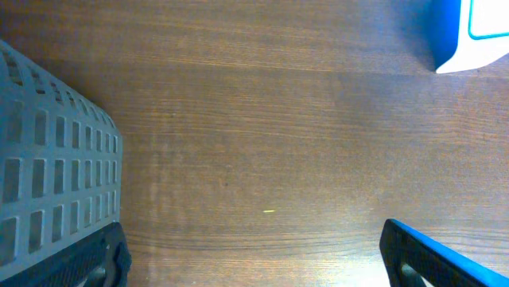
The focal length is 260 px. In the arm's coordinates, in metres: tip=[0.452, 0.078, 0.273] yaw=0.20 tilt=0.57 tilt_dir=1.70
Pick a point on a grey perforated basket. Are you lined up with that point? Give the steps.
Grey perforated basket: at (60, 139)
Where the gripper would land: (246, 189)
Error right in the image: about -0.148 m
Error up in the image: about 0.048 m
Image right, in the arm's axes = (cos(yaw), sin(yaw)) = (cos(0.20), sin(0.20)) = (0.980, 0.199)
Image up, in the arm's axes = (-sin(yaw), cos(yaw)) = (-0.199, 0.980)
Move = error right * image right + error up * image up = -0.148 * (0.980, 0.199) + 0.048 * (-0.199, 0.980) = (-0.155, 0.018) m
Goal = tip + move = (0.452, 0.078) + (-0.155, 0.018) = (0.297, 0.096) m
Length of the move = sqrt((-0.155)^2 + 0.018^2) = 0.156 m
Lined up (within 0.02 m)? 0.156 >= 0.02, so no
